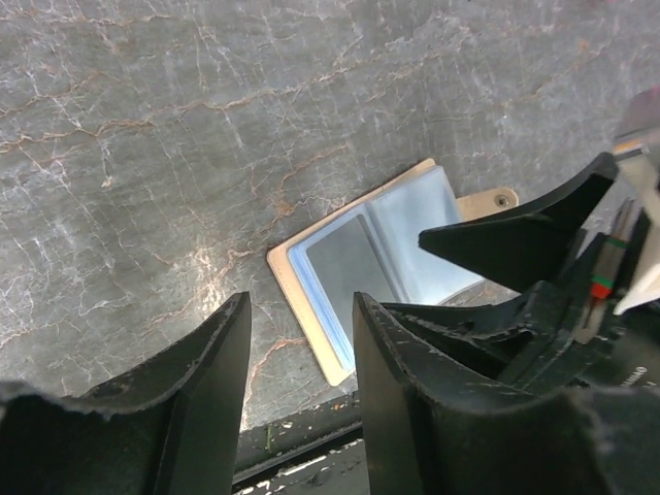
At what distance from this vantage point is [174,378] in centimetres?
7.8

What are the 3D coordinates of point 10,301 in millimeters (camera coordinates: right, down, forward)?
(-156, 27, 209)

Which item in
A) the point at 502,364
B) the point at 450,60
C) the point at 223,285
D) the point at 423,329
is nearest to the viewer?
the point at 502,364

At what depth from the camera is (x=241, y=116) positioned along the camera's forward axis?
0.895ft

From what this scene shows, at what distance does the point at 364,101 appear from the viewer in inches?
12.70

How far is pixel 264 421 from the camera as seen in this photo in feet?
0.926

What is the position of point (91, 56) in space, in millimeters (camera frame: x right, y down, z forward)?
(-126, -101, 228)

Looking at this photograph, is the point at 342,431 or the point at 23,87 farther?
the point at 342,431

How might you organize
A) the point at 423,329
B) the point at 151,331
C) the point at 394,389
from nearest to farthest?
1. the point at 394,389
2. the point at 423,329
3. the point at 151,331

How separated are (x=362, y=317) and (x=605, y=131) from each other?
19.46 inches

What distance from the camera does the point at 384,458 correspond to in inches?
3.57

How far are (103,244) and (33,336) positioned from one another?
0.185ft

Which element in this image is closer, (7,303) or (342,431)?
(7,303)

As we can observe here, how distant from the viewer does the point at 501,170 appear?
0.403 m

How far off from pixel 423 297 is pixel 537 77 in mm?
252

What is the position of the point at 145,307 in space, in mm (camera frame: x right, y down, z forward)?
(-102, 34, 243)

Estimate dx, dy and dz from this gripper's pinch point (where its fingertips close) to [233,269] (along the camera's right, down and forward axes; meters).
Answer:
(-0.049, -0.005, 0.121)

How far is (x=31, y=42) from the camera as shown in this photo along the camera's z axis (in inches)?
8.41

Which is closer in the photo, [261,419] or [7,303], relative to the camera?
[7,303]

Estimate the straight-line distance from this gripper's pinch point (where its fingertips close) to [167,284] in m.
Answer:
0.130

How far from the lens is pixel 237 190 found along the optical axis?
27.2 cm

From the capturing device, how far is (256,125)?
27.8 cm

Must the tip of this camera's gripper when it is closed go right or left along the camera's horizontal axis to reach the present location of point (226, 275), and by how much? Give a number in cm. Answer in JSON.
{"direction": "left", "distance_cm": 5.3}

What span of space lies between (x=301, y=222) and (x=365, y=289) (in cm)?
6.5

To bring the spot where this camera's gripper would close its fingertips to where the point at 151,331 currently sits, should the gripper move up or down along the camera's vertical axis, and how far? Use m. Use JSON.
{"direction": "down", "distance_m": 0.028}

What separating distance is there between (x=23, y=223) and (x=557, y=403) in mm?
245
